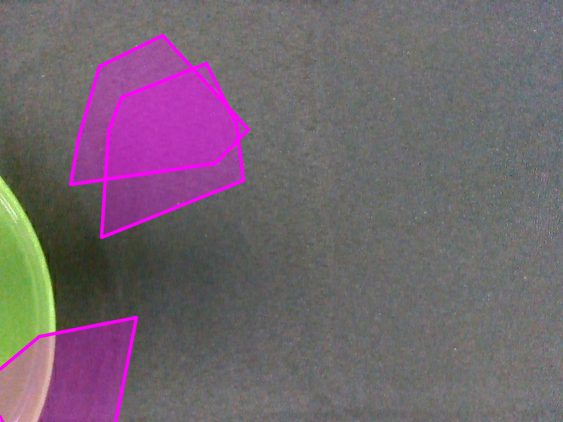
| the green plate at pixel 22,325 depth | 21.9 centimetres |
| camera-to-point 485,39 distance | 22.5 centimetres |
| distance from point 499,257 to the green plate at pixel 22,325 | 19.8 centimetres |
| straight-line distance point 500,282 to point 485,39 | 10.2 centimetres |
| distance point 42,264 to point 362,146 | 13.5 centimetres |
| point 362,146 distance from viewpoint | 22.5 centimetres |
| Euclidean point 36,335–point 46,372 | 1.7 centimetres |
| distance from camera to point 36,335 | 21.4 centimetres |
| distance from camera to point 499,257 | 22.6 centimetres |
